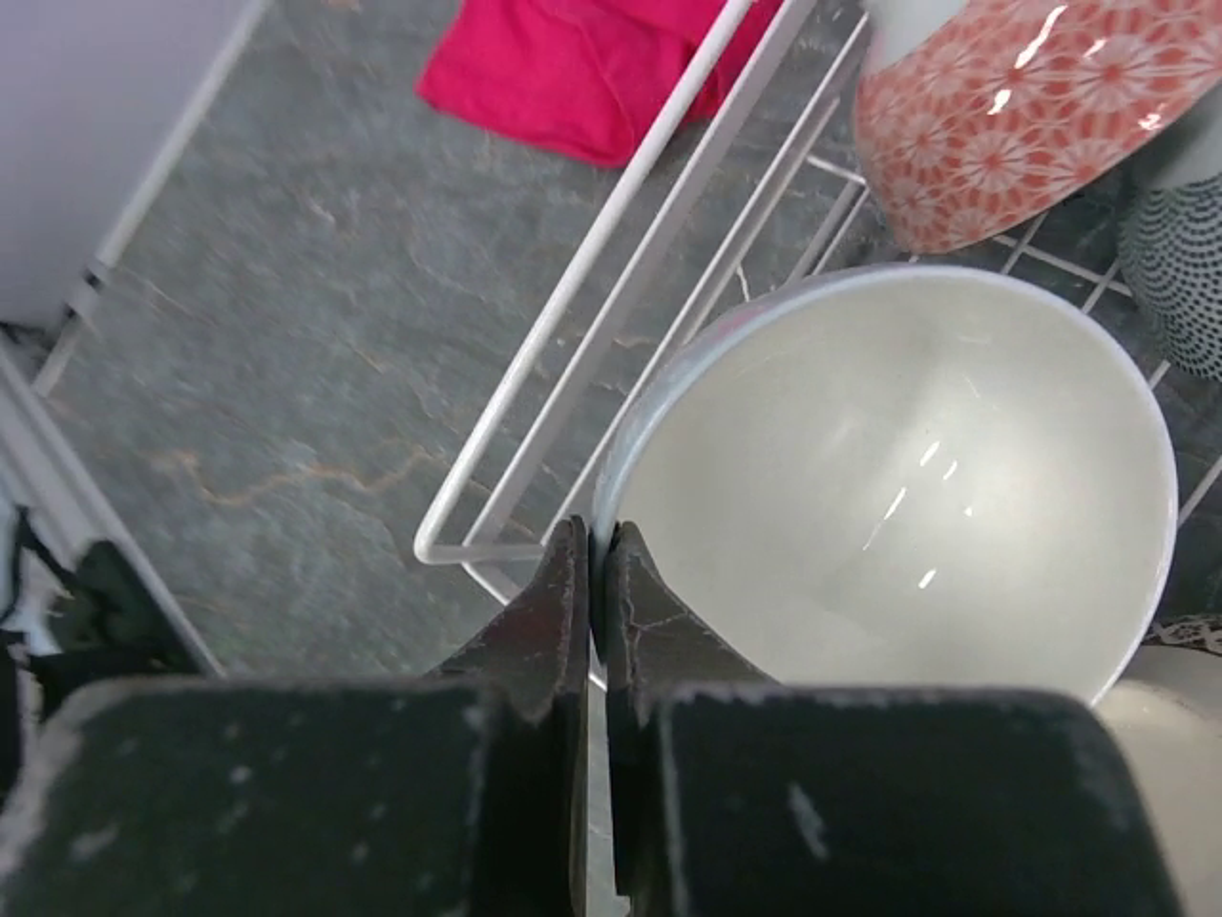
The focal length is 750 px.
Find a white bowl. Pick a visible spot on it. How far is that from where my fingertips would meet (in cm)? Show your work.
Where the fingertips would meet: at (601, 545), depth ≈ 14.9 cm
White bowl: at (898, 476), depth ≈ 17.2 cm
Ahead = object depth - fingertip depth = 17.2 - 14.9 = 2.3 cm
Right of the fingertips ≈ 6.8 cm
Down from the fingertips ≈ -1.3 cm
Distance = sqrt(ahead^2 + right^2 + down^2) = sqrt(2.3^2 + 6.8^2 + (-1.3)^2) = 7.3 cm
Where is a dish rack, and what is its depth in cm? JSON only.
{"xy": [489, 554], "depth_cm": 22.6}
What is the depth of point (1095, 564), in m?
0.153
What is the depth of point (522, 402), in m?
0.345
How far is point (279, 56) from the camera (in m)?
0.431
